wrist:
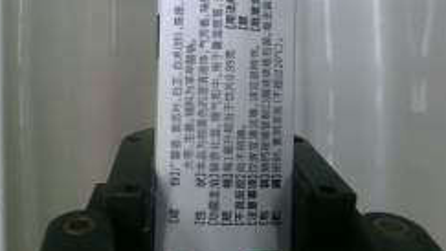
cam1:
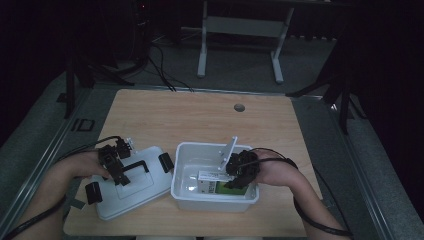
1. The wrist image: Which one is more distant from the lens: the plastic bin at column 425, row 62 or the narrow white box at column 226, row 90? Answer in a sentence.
Of the plastic bin at column 425, row 62 and the narrow white box at column 226, row 90, the more remote from the camera is the plastic bin.
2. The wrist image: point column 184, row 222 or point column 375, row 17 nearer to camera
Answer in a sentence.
Between point column 184, row 222 and point column 375, row 17, the one that comes first in depth is point column 184, row 222.
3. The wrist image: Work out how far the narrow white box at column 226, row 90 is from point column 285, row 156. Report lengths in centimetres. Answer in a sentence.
The 3D distance between the narrow white box at column 226, row 90 and point column 285, row 156 comes to 1.9 centimeters.
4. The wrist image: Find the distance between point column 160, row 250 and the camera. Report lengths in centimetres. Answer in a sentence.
Point column 160, row 250 appears at a camera distance of 8.2 centimeters.
